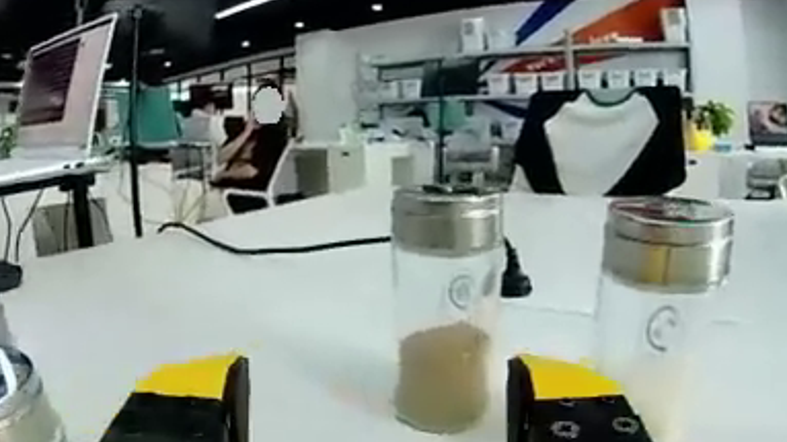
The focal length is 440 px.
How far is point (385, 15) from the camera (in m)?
5.716
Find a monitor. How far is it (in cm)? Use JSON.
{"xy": [64, 64], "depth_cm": 61.3}
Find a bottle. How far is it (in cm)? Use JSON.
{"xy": [448, 253], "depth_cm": 18.1}
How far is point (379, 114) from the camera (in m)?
5.801
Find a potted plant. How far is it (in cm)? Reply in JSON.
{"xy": [714, 116], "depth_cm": 220.0}
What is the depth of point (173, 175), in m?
2.117
